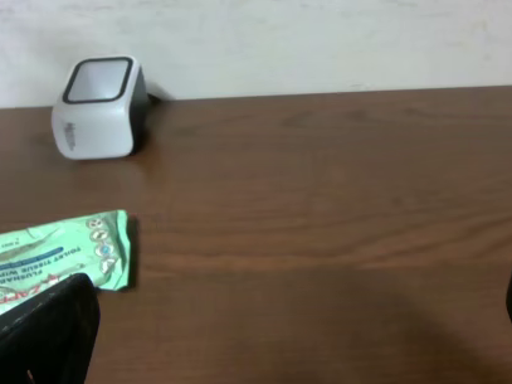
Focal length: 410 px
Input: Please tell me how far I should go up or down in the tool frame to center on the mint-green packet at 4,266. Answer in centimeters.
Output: down: 11.9
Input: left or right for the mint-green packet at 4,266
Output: left
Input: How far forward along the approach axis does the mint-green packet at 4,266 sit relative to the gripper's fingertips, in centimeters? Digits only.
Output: 15.5
